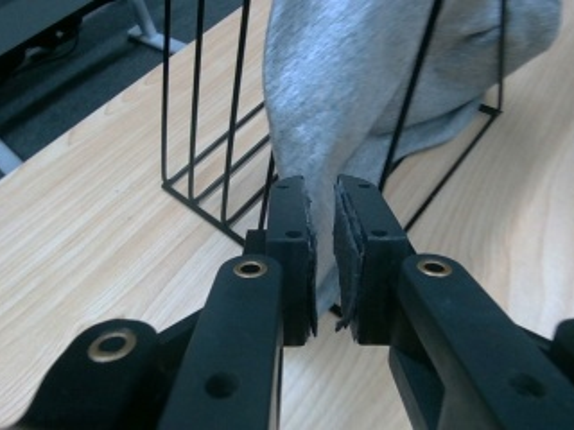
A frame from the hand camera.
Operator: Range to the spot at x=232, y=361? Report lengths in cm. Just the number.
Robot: 5.3
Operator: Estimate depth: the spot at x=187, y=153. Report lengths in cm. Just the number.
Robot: 30.6
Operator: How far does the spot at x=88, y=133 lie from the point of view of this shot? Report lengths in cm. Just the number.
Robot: 33.8
